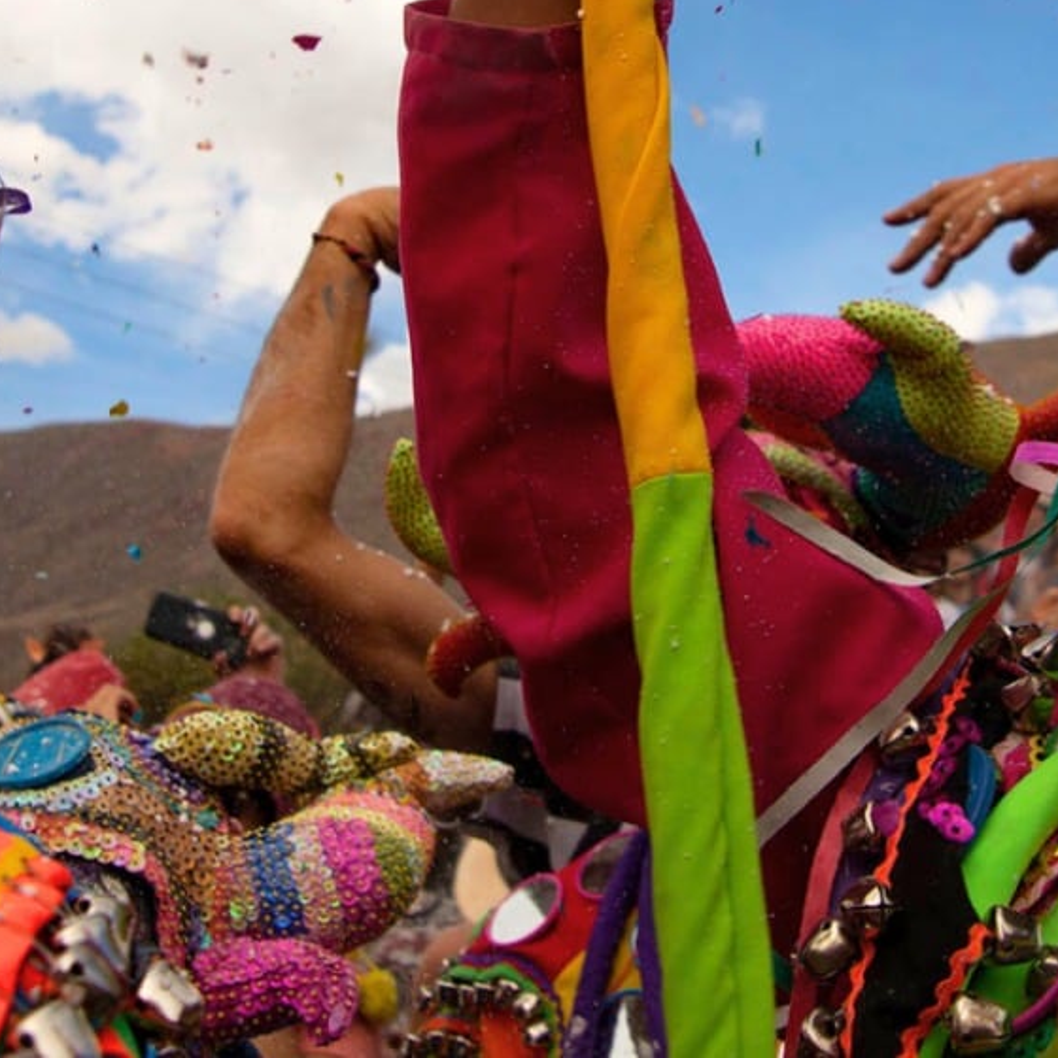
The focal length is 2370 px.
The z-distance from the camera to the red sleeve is 100.3 cm.
